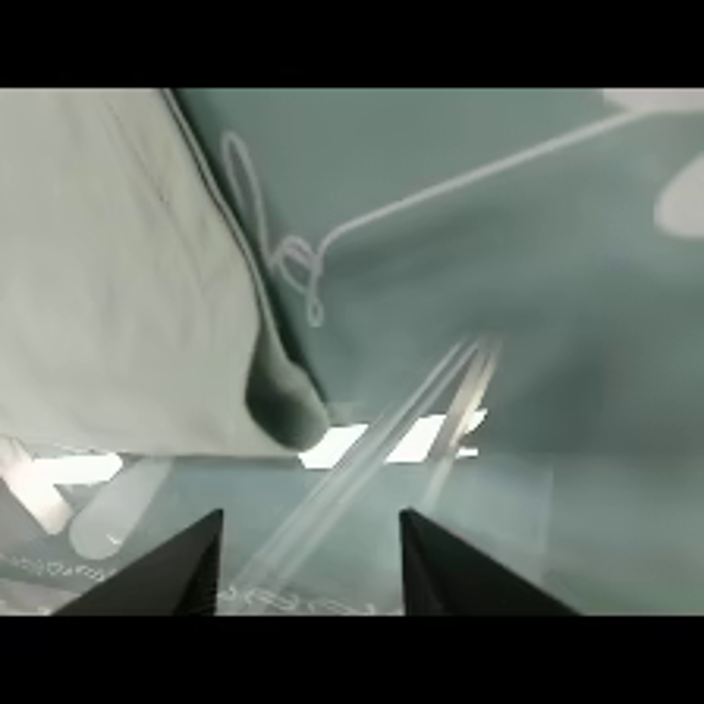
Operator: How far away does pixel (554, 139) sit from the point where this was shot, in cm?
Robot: Maybe 13.1 cm.
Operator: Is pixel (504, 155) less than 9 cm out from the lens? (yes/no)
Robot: no
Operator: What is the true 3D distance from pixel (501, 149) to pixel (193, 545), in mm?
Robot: approx 107 mm
